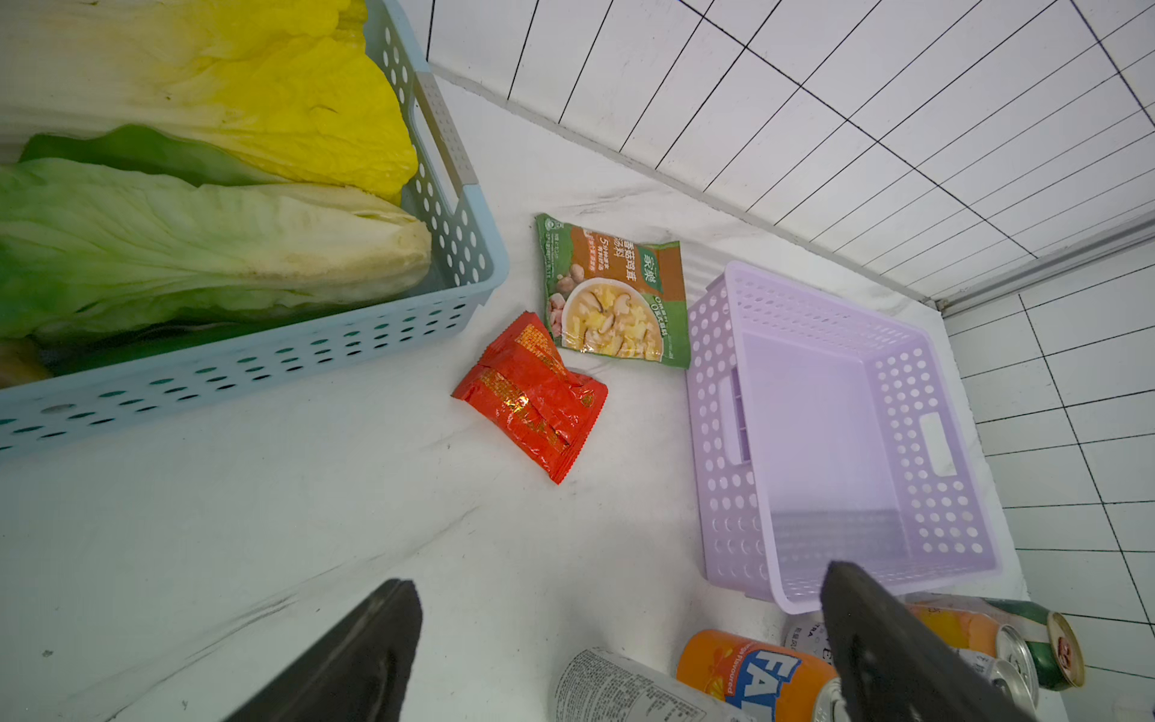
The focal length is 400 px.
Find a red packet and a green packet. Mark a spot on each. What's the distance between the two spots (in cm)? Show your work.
Red packet: pixel (543, 402), depth ≈ 29.4 cm
Green packet: pixel (615, 284), depth ≈ 37.0 cm
Difference across the image ≈ 10.9 cm
Depth difference = 37.0 - 29.4 = 7.6 cm
Total distance = sqrt(difference across the image^2 + depth difference^2) = sqrt(10.9^2 + 7.6^2) = 13.3 cm
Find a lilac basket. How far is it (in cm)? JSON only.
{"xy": [832, 470], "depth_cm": 45.6}
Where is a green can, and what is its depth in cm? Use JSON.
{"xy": [1044, 627], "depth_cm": 34.0}
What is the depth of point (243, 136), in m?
0.20
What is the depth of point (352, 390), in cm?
25.9
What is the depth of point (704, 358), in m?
0.37
